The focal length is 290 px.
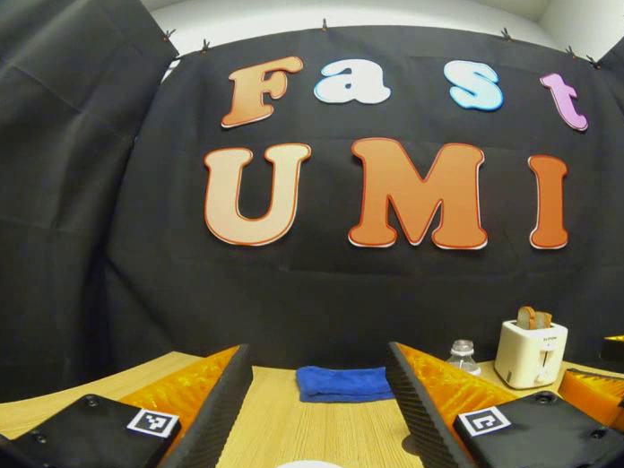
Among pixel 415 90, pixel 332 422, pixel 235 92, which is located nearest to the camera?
pixel 332 422

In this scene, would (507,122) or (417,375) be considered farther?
(507,122)

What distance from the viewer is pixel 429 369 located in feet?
0.363

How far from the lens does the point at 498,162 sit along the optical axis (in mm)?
659

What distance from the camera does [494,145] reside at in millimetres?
668

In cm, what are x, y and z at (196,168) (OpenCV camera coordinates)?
(-37.3, -23.9, 85.1)

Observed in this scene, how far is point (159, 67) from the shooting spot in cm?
91.0

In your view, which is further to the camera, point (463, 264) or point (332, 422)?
point (463, 264)

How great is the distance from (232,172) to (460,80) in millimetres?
821

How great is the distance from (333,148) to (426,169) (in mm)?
266

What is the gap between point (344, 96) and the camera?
80.8 centimetres

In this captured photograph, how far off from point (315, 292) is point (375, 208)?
294 mm

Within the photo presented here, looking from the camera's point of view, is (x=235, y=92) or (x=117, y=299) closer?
(x=117, y=299)

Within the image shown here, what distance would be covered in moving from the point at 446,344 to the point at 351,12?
154.1cm

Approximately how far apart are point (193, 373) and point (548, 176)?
36.22 inches

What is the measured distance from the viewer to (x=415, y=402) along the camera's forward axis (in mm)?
91

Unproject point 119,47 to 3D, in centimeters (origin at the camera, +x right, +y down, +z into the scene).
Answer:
(-72.7, -78.1, 66.3)

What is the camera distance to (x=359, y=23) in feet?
3.024

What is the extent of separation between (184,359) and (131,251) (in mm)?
420

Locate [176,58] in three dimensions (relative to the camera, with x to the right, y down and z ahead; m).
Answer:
(-0.647, -0.932, 1.001)

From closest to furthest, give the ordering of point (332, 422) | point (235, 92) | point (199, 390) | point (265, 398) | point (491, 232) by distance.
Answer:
point (199, 390), point (332, 422), point (265, 398), point (491, 232), point (235, 92)

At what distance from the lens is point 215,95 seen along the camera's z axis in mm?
904

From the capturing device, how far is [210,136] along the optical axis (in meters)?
0.868
